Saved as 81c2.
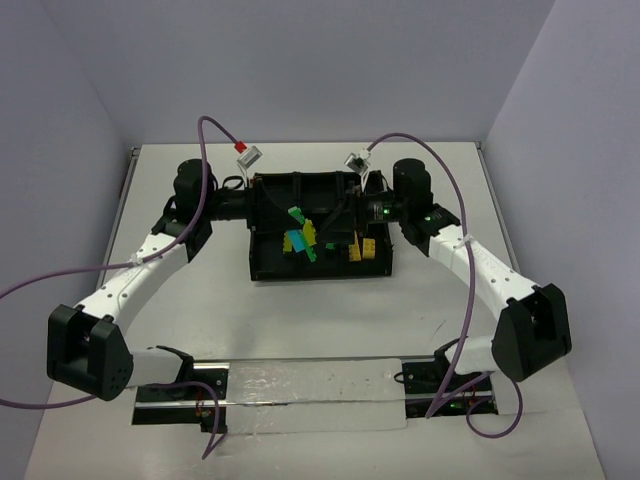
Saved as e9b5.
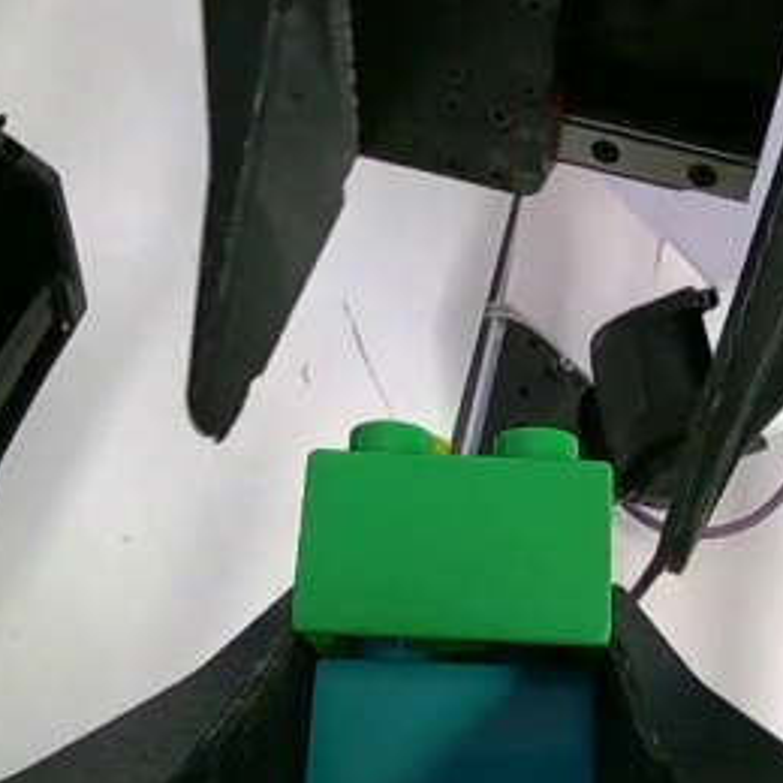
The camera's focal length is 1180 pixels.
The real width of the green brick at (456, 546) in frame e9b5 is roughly 0.02 metres.
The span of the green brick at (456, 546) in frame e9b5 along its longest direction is 0.03 metres.
